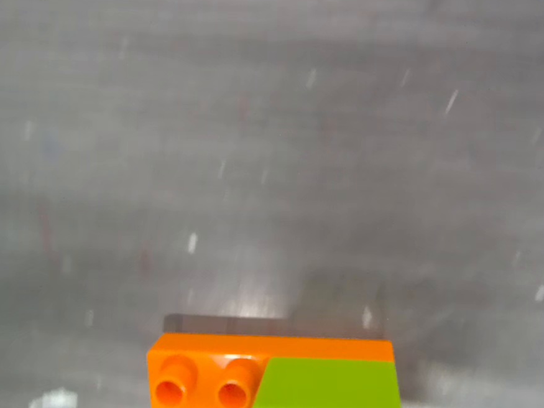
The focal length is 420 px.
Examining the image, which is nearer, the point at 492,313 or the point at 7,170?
the point at 492,313

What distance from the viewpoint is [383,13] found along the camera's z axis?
0.299 ft

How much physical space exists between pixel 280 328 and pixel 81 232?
0.188 ft

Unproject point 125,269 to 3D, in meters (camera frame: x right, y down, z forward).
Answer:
(-0.037, 0.016, 0.120)

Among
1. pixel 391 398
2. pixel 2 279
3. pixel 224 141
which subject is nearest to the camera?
pixel 391 398

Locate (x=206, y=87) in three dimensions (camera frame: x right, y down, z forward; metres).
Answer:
(-0.015, -0.026, 0.104)

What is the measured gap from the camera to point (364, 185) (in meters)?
0.100

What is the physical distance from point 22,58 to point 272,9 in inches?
2.47

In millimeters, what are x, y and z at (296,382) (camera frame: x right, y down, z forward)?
(6, 36, 90)

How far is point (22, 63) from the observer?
114mm

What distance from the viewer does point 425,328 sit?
4.05 inches

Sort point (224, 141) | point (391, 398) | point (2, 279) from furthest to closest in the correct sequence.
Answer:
point (2, 279)
point (224, 141)
point (391, 398)

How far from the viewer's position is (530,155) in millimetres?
89

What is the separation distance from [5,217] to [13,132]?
0.022 meters

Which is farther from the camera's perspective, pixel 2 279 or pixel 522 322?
pixel 2 279

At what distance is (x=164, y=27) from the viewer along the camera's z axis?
104mm

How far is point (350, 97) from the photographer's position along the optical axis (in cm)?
9.6

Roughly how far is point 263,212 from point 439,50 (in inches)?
2.18

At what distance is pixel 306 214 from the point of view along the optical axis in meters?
0.104

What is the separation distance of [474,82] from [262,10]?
0.166ft

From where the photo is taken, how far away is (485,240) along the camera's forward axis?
0.095m

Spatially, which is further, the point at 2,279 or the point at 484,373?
the point at 2,279

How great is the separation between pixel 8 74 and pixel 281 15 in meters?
0.070
